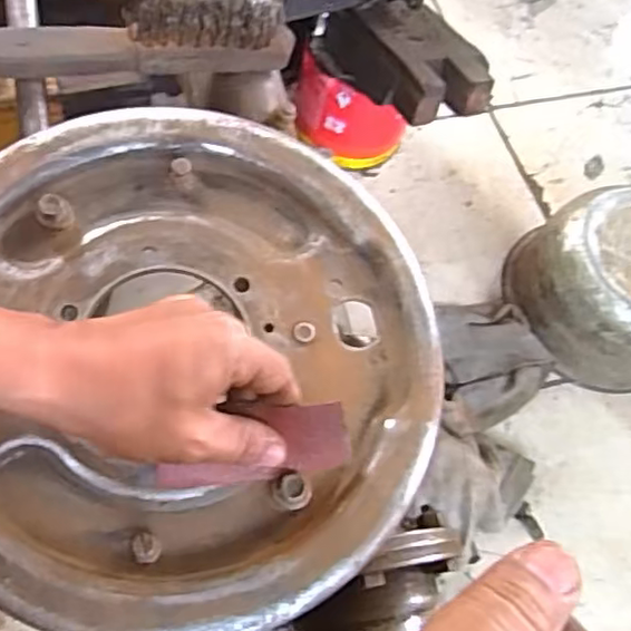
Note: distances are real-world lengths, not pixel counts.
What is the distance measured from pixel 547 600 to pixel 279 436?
0.589 ft

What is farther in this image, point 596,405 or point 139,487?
point 596,405

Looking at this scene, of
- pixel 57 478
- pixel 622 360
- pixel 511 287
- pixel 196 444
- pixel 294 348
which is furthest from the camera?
pixel 511 287

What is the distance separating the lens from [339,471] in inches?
14.82

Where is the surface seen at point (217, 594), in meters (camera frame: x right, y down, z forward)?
(-0.047, 0.134, 0.330)

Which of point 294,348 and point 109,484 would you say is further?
point 294,348

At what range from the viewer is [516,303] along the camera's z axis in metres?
0.861

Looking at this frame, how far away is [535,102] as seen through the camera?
3.379 feet

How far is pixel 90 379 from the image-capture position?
0.936 ft

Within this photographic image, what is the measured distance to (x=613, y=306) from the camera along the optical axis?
763 millimetres

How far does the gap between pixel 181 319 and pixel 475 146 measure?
0.740 metres

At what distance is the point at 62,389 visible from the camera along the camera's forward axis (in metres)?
0.280

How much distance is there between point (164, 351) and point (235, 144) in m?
0.175

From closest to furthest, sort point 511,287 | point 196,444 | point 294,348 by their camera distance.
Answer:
point 196,444 < point 294,348 < point 511,287

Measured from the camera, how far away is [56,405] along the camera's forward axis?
11.02 inches

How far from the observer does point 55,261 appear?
0.392 m

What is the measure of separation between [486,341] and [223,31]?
1.616 feet

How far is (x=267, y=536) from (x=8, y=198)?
23.9 centimetres

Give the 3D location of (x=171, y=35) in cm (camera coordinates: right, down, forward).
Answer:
(-10.1, -19.4, 48.7)

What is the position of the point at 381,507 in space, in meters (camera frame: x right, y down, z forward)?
(0.033, 0.098, 0.362)

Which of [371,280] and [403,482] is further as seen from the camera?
[371,280]

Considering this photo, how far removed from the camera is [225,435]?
327mm

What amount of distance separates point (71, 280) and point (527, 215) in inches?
27.42
